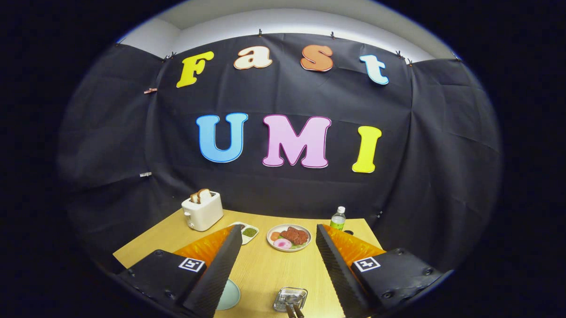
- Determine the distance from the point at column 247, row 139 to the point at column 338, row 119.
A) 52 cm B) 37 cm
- A
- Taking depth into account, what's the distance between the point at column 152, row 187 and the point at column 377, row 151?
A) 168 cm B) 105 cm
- A
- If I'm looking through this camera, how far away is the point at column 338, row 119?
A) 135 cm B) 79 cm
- B
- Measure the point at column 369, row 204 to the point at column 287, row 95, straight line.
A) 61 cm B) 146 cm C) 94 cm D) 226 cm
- C
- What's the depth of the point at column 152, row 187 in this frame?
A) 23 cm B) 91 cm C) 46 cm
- B
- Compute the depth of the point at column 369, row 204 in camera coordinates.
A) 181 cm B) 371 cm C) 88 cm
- C
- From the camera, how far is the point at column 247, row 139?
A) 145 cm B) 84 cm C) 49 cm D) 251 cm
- B
